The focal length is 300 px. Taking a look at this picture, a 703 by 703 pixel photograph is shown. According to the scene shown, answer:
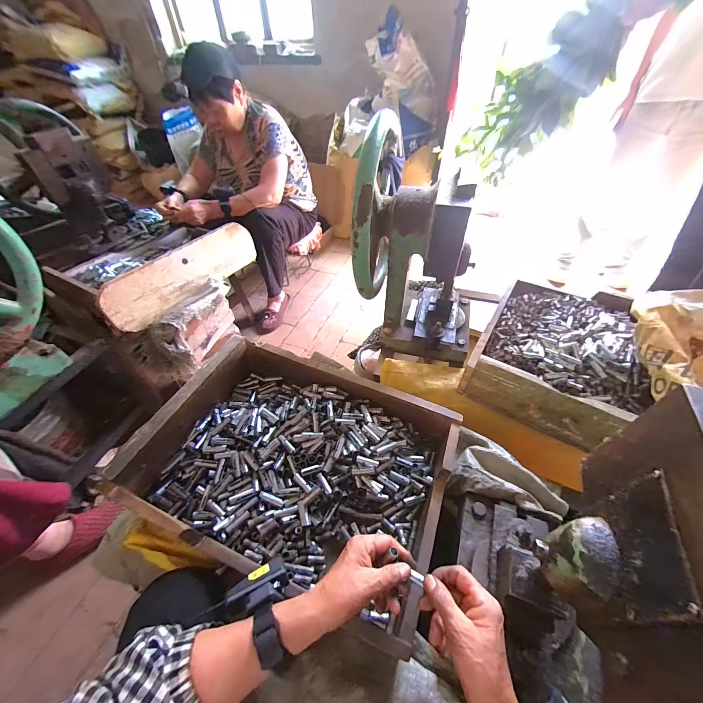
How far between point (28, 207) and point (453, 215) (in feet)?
5.051

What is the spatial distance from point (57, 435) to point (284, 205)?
43.15 inches

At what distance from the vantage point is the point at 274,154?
1.148 m

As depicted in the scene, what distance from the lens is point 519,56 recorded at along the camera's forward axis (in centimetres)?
122.4

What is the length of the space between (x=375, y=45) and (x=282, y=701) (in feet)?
7.213

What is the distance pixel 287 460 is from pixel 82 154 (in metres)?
1.151

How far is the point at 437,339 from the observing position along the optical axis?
2.432ft

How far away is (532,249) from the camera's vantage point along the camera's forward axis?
1.789m

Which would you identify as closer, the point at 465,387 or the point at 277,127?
the point at 465,387

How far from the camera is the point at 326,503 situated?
0.490 meters

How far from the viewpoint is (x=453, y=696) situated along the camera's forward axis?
0.365 metres

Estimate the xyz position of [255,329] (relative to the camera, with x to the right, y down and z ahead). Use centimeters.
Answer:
(-43.2, -9.8, 136.6)

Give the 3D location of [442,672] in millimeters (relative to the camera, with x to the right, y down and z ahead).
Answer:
(114, 402, 380)

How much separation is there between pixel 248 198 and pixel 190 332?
1.860ft

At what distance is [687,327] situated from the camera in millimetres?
554

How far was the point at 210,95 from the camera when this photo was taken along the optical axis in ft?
3.354

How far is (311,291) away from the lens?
1.637 m

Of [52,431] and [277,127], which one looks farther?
[277,127]

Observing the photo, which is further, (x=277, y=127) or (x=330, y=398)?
(x=277, y=127)

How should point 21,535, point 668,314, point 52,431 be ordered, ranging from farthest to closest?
point 52,431 → point 21,535 → point 668,314

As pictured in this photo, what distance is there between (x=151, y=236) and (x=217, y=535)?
1.221 meters

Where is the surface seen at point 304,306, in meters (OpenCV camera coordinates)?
(-0.240, -0.229, 1.535)

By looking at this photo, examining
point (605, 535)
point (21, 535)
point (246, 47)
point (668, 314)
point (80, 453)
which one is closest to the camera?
point (605, 535)
